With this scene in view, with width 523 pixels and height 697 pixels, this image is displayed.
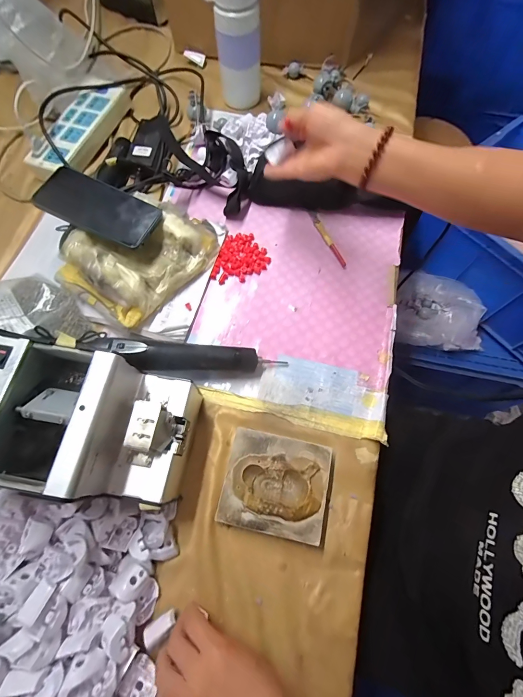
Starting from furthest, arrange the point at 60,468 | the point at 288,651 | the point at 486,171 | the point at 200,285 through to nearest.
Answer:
1. the point at 200,285
2. the point at 288,651
3. the point at 486,171
4. the point at 60,468

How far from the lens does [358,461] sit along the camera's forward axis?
15.48 inches

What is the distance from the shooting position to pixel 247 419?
1.338ft

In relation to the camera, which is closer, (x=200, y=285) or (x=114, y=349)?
(x=114, y=349)

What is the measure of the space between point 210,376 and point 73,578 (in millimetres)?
246

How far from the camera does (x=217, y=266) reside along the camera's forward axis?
49.1 centimetres

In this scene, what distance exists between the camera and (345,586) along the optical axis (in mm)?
354

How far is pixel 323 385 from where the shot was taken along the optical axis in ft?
1.40

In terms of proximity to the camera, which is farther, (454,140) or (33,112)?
(454,140)

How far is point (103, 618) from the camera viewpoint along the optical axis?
12.36 inches

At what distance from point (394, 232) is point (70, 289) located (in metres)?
0.50

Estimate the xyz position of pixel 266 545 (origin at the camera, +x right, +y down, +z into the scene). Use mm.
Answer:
(6, 224, 365)

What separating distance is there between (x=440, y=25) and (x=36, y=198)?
1.36m

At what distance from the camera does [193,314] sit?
0.46 metres

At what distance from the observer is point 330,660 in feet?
1.08

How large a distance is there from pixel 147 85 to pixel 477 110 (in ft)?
4.04

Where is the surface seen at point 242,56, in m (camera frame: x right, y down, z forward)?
(-0.036, -0.532, 0.586)

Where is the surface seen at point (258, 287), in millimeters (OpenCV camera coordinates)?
(-4, -93, 486)

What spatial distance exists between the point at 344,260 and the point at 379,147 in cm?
18.4

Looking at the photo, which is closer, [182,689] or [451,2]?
[182,689]

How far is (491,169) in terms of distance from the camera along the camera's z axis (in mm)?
297

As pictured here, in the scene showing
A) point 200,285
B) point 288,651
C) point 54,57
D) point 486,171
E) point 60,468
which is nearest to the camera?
point 60,468

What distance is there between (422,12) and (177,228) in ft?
2.92
